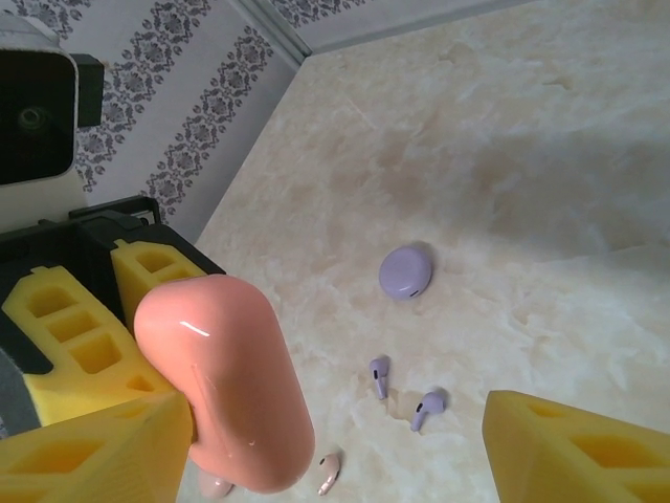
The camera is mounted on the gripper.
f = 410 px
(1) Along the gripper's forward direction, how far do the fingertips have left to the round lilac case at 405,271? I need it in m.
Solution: ~0.247 m
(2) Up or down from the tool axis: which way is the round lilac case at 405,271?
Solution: down
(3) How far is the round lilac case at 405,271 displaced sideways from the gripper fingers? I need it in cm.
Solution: right by 6.1 cm
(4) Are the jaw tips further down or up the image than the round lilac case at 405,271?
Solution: down
